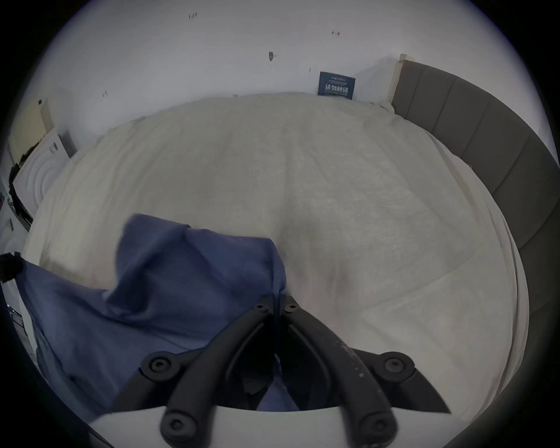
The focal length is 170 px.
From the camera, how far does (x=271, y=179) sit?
195mm

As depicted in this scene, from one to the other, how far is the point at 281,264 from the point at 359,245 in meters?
0.080

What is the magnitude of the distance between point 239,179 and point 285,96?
1.697 feet

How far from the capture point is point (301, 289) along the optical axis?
0.126 meters

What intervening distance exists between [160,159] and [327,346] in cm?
34.2

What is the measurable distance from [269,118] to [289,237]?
12.03 inches

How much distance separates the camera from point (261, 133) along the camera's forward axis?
27.2 centimetres

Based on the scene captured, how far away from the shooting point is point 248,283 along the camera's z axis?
11.8 centimetres

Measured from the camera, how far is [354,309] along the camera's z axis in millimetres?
115

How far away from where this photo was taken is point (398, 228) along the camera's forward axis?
156 millimetres

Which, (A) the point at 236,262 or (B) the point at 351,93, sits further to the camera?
(B) the point at 351,93

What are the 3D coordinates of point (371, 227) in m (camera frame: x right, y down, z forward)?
(0.096, 0.003, 0.158)

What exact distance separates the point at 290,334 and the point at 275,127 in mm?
330

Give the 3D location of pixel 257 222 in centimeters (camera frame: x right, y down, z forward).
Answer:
(-2.3, -0.2, 16.1)

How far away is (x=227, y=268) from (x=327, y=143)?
250mm

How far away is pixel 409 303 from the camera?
0.366 ft

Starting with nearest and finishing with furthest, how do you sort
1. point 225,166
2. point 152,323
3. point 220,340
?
1. point 220,340
2. point 152,323
3. point 225,166

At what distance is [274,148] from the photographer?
0.784 feet

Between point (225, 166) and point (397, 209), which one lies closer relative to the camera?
point (397, 209)

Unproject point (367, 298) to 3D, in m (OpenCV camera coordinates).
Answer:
(0.073, 0.063, 0.119)

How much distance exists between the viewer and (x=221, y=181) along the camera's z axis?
0.195m

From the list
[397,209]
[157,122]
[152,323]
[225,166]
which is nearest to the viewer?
[152,323]

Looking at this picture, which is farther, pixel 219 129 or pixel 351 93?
pixel 351 93
